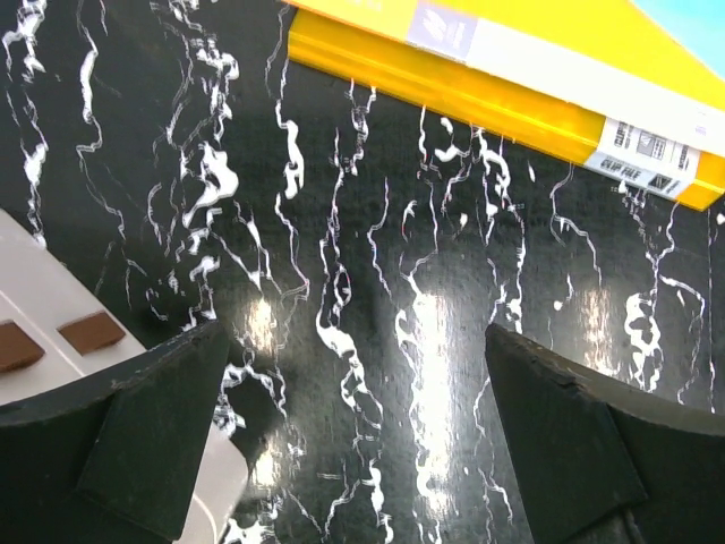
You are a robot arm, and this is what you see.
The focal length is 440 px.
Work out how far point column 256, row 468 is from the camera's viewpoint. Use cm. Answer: 30.2
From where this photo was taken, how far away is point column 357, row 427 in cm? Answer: 30.5
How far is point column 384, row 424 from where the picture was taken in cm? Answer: 30.6
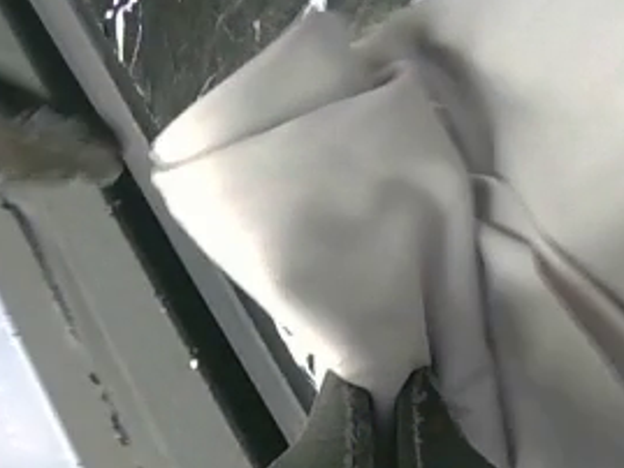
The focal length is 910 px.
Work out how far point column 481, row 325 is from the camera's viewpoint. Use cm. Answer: 13.5
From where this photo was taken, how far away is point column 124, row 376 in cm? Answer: 27.9
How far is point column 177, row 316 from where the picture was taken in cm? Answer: 24.6
